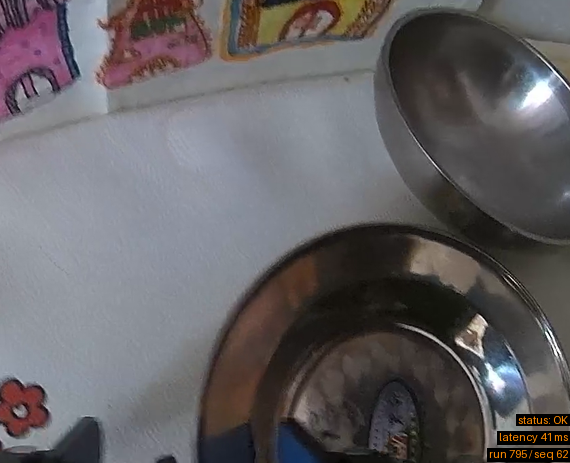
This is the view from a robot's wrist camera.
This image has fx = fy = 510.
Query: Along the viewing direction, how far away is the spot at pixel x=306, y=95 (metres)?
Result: 0.243 meters
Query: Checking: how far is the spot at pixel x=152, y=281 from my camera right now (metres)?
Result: 0.186 meters
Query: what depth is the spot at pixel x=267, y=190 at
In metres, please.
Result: 0.215 meters
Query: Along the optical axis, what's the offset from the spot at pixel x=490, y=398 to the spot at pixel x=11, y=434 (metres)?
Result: -0.049 meters
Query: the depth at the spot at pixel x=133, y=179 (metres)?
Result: 0.203 meters
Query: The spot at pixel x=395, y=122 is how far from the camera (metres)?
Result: 0.188 meters
